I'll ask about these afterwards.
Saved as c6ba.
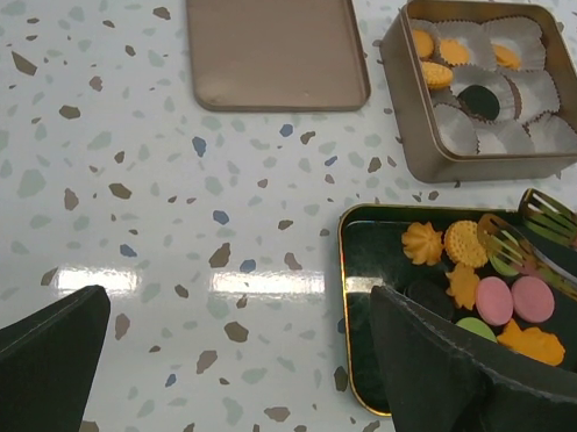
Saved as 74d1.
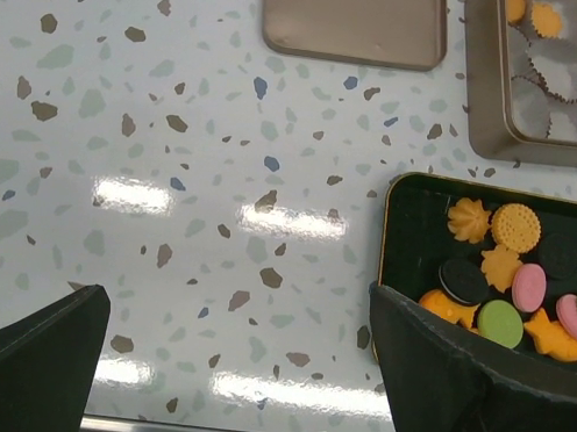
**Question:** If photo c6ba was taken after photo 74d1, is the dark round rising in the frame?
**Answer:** yes

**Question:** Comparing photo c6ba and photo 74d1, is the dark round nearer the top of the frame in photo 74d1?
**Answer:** no

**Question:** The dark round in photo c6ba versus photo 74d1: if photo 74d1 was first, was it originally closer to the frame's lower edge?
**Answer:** yes

